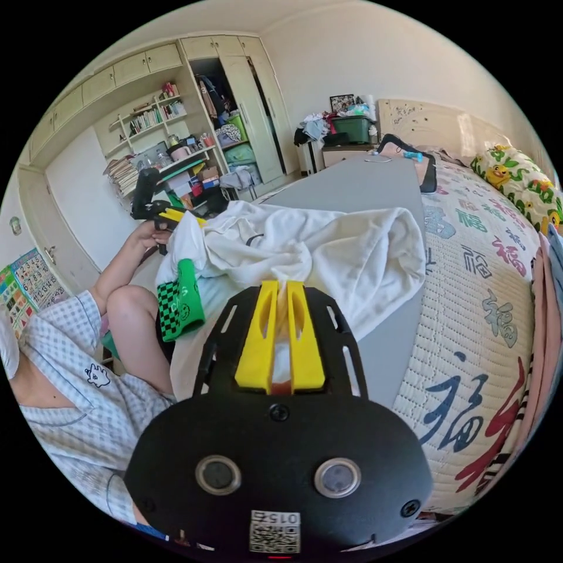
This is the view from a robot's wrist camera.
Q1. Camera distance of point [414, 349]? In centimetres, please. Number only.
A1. 14.7

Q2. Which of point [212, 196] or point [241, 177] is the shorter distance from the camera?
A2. point [241, 177]

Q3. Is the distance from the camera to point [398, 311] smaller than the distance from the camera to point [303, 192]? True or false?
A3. true

